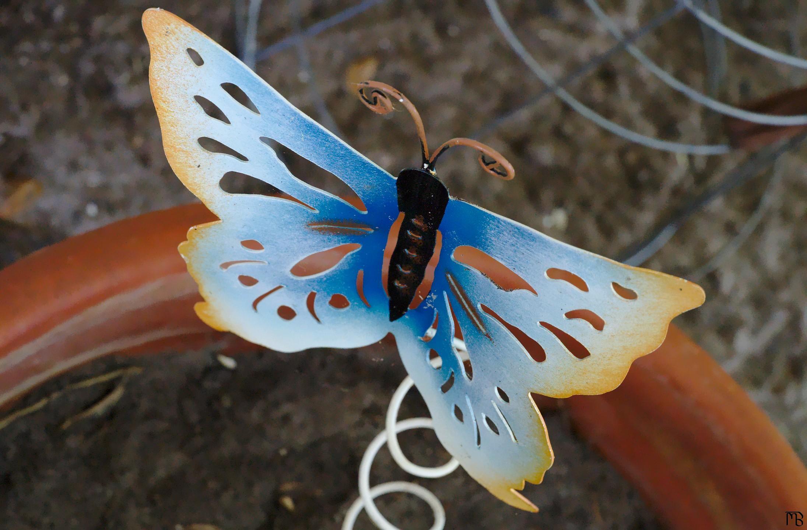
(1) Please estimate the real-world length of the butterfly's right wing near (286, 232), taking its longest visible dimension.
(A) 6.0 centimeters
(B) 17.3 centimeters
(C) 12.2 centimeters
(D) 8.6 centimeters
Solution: D
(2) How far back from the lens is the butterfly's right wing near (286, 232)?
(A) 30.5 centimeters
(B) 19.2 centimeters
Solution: B
